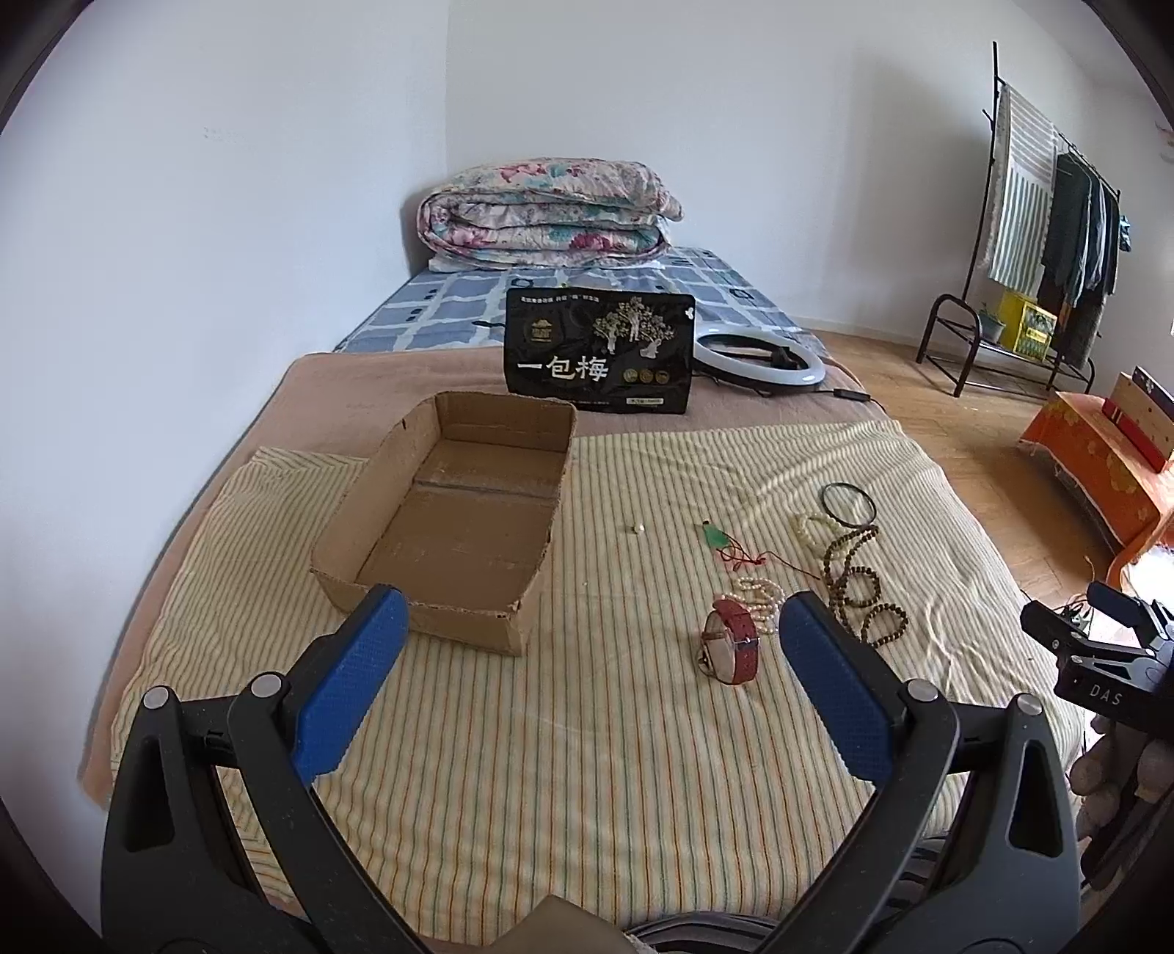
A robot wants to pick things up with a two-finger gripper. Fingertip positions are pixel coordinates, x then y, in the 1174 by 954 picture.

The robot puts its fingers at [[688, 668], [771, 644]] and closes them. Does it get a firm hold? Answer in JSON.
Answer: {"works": true}

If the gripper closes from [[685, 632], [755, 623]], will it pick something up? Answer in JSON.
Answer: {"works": true}

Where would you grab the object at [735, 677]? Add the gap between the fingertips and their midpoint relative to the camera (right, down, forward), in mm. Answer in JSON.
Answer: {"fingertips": [[690, 654], [764, 644]], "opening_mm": 57, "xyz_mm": [98, 132, 291]}

